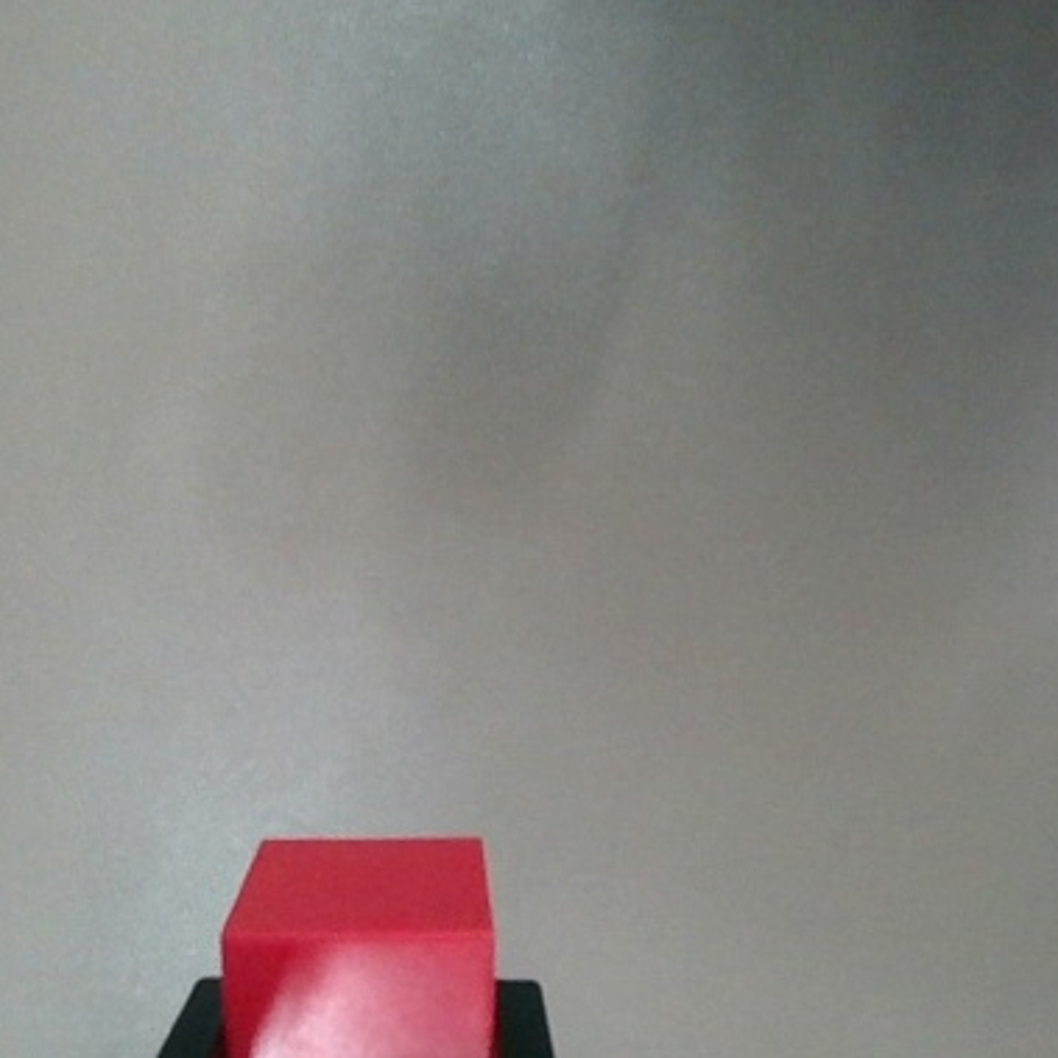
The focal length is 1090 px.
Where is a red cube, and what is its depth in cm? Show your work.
Position in the image: (361, 1009)
Endpoints: (221, 1006), (495, 1006)
Size in pixels = 495 − 221 = 274 px
True size ≈ 3.5 cm
Distance = focal length × true size / size in pixels = 1090 × 3.5 / 274 = 13.9 cm
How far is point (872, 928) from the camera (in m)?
0.347
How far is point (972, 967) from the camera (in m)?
0.351
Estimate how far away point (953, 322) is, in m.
0.309
